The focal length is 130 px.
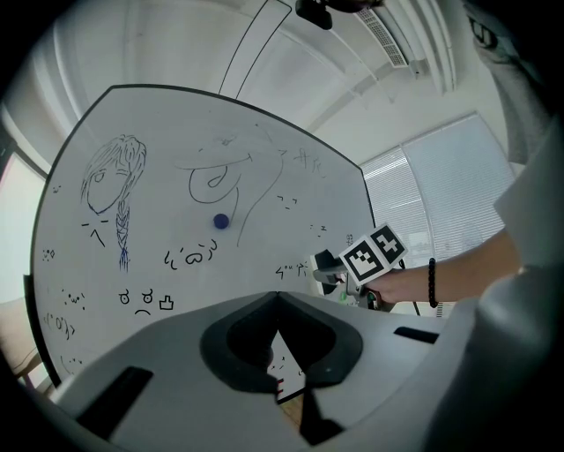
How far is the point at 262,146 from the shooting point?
342 mm

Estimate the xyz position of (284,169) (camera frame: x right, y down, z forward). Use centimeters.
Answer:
(0.9, -16.3, 36.6)

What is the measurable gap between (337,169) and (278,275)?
1.658 ft

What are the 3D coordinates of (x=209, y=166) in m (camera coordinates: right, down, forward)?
(-0.156, -0.129, 0.254)

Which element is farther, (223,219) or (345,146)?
(345,146)

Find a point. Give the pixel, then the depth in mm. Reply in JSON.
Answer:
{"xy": [220, 222], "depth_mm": 240}

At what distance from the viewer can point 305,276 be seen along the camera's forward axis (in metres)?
0.32

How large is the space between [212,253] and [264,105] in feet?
8.26

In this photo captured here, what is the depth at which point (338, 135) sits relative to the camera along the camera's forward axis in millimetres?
1992

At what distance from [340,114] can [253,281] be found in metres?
2.98

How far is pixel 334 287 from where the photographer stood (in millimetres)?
317

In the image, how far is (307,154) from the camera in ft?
1.46

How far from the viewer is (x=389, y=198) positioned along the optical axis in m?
1.36

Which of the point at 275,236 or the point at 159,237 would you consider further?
the point at 275,236

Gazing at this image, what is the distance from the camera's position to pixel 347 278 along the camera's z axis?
8.45 inches

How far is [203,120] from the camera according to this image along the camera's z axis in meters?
0.26

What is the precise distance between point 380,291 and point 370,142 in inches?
88.16

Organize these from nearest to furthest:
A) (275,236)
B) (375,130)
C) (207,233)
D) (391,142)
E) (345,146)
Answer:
(207,233)
(275,236)
(391,142)
(375,130)
(345,146)
